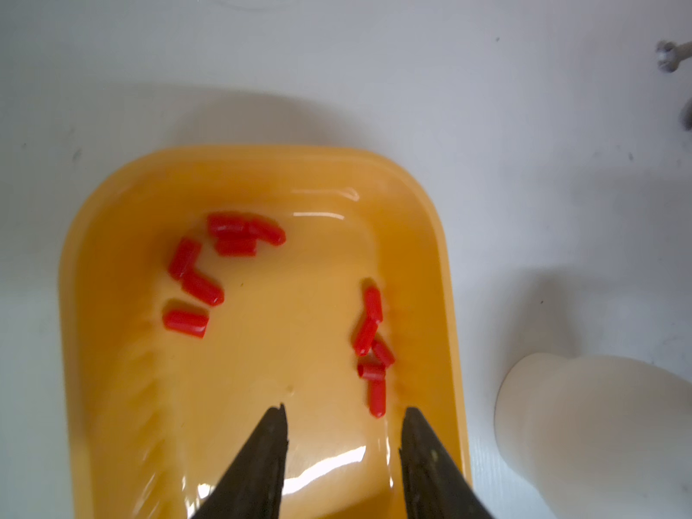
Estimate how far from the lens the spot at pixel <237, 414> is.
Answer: approximately 6.9 inches
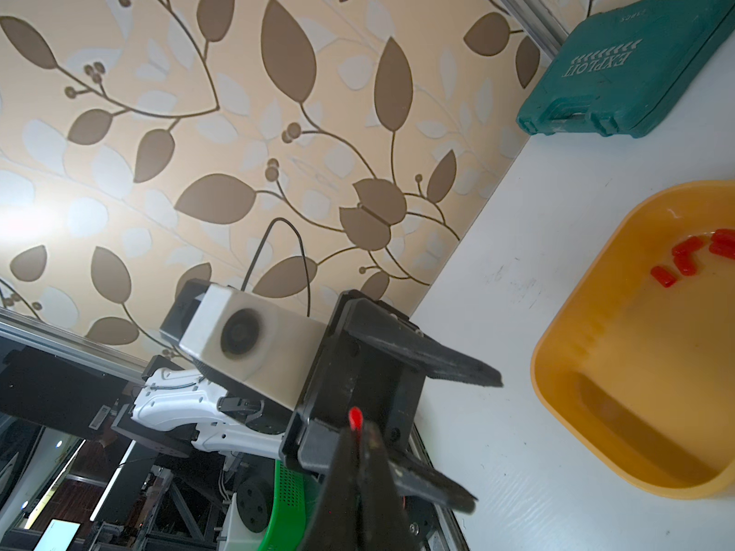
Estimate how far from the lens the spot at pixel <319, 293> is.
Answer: approximately 28.7 inches
